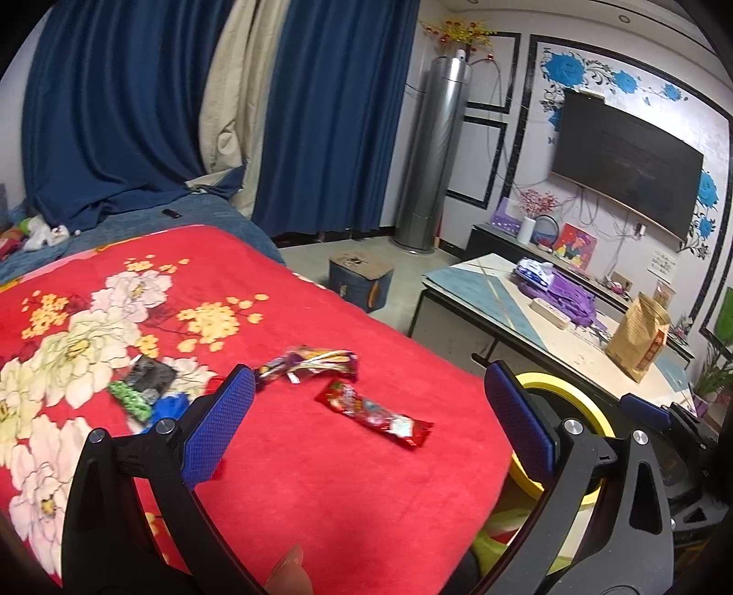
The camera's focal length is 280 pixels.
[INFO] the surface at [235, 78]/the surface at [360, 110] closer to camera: the surface at [235, 78]
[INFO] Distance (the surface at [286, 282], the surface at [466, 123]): 246 centimeters
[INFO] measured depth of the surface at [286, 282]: 43 centimeters
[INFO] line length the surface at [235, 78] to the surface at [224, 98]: 14 centimeters
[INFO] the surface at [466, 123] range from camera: 210 centimeters
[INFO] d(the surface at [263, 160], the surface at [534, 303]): 170 centimeters
